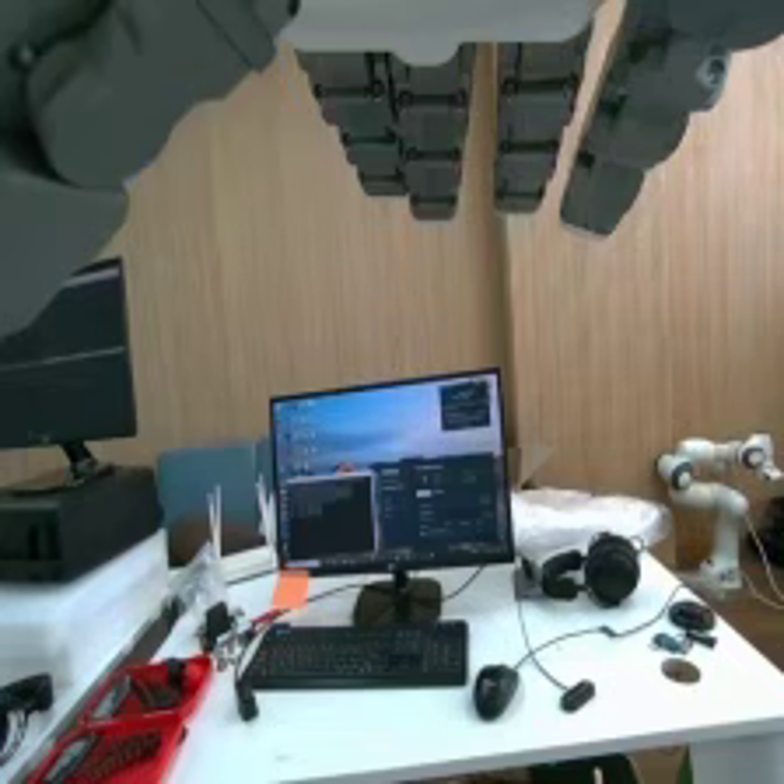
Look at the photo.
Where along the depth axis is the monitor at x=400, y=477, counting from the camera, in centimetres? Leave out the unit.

109.7

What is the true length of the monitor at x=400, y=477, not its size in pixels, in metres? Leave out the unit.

0.528

